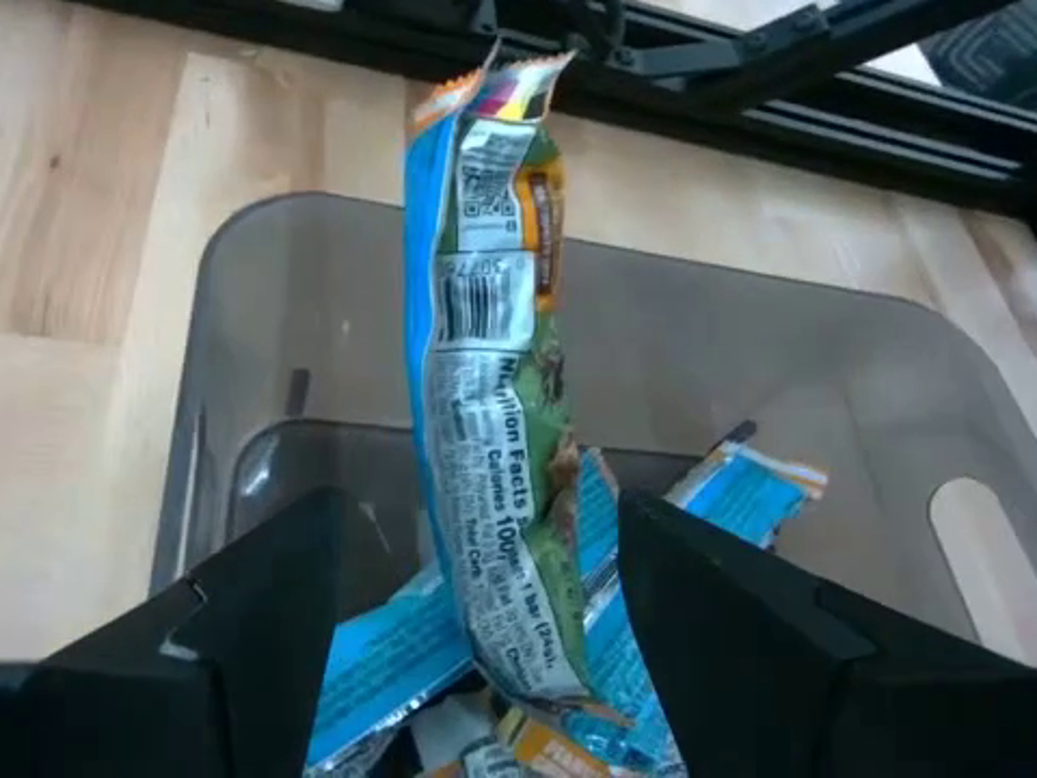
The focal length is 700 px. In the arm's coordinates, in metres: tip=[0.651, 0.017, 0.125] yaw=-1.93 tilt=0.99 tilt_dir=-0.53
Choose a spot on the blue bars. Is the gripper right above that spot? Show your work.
Blue bars: pixel (389, 671)
Going straight down, the gripper lands at: (437, 575)
Gap right in the picture ≈ -0.002 m
Gap up in the picture ≈ -0.009 m
Picture right, in the arm's axes = (cos(yaw), sin(yaw)) = (cos(-1.93), sin(-1.93)) = (-0.352, -0.936)
Picture up, in the arm's axes = (-sin(yaw), cos(yaw)) = (0.936, -0.352)
Move = gap right · picture right + gap up · picture up = -0.002 · (-0.352, -0.936) + (-0.009) · (0.936, -0.352) = (-0.008, 0.005) m
Goal = tip + move = (0.651, 0.017) + (-0.008, 0.005) = (0.643, 0.022) m
Length of the move = √((-0.008)² + 0.005²) = 0.009 m
Lined up (within 0.02 m)? 0.009 < 0.02, so yes
